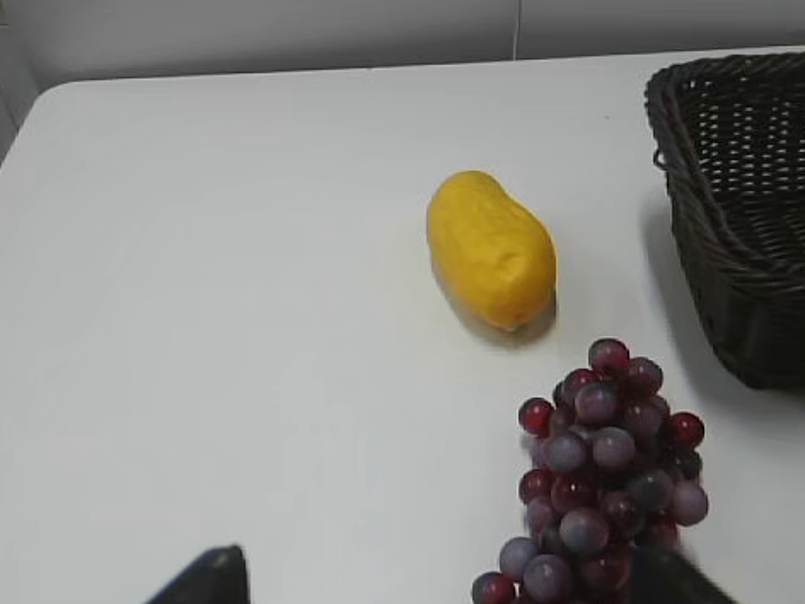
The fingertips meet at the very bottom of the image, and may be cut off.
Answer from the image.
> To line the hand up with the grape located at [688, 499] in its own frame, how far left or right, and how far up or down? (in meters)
Move the gripper 0.105 meters right and 0.092 meters down.
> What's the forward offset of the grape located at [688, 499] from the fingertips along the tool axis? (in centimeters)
19.8 centimeters or so.
